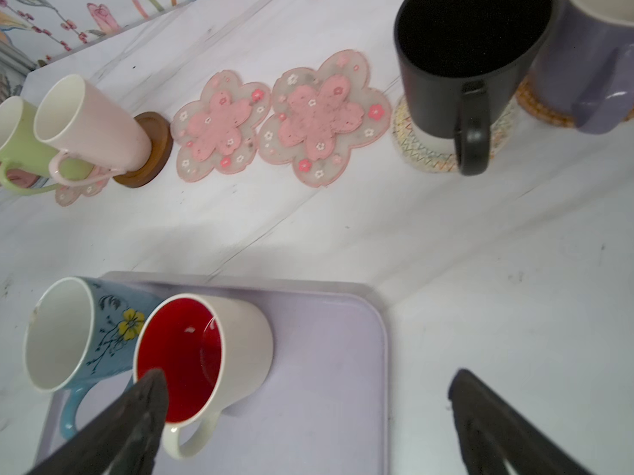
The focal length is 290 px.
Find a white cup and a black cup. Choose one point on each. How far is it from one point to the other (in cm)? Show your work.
White cup: pixel (194, 326), depth ≈ 26.9 cm
Black cup: pixel (472, 27), depth ≈ 21.6 cm
Difference across the image ≈ 32.3 cm
Depth difference = 26.9 − 21.6 = 5.3 cm
Total distance = √(difference across the image² + depth difference²) = √(32.3² + 5.3²) = 32.7 cm
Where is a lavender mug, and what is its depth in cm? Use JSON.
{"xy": [632, 25], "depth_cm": 15.6}
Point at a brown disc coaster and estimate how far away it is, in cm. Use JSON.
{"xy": [151, 120], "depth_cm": 41.9}
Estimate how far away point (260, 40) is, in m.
0.398
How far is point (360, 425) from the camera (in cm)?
22.8
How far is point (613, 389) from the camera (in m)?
0.185
